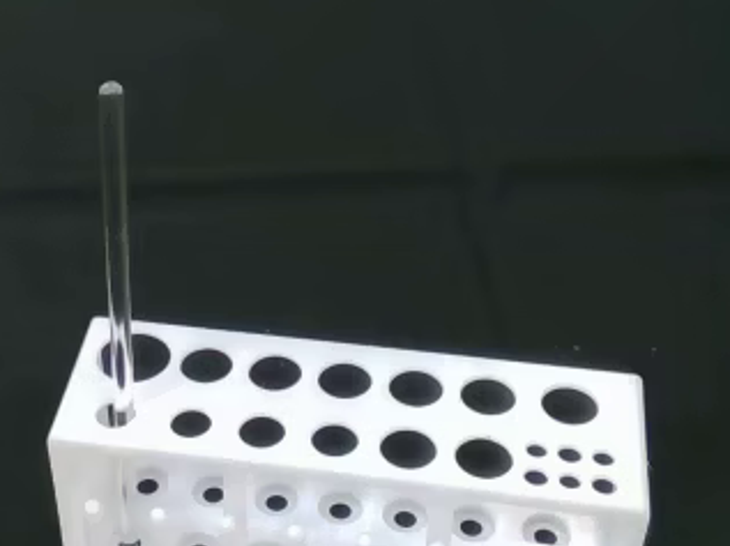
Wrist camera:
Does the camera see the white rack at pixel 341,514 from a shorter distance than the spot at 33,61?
yes
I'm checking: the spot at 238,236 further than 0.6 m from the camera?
yes
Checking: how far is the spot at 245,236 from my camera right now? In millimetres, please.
approx. 769 mm
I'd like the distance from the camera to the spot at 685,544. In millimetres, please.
approx. 628 mm
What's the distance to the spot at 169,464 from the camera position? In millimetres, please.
approx. 539 mm
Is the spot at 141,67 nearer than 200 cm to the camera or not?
yes
